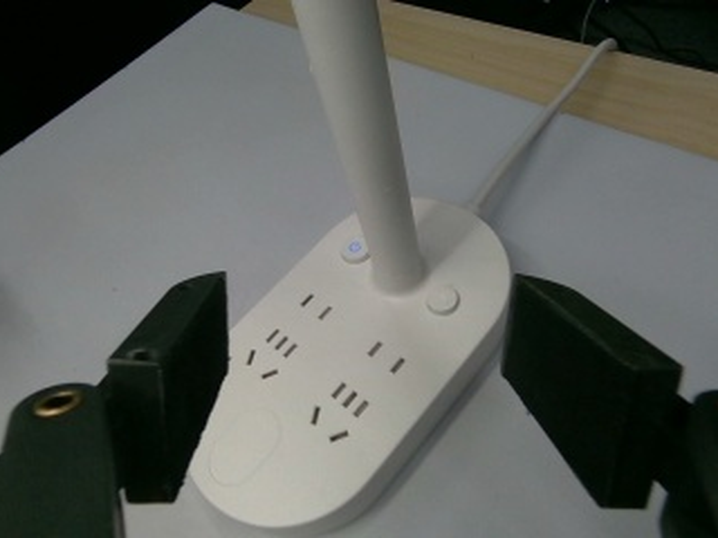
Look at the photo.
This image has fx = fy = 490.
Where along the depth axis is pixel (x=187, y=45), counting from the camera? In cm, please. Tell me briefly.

Around 47.1 centimeters.

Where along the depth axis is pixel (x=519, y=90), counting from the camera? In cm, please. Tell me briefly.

Around 35.9 centimeters.

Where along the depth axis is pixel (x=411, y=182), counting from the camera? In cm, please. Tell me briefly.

Around 30.7 centimeters.

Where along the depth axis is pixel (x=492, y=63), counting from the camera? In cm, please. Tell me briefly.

Around 38.1 centimeters.

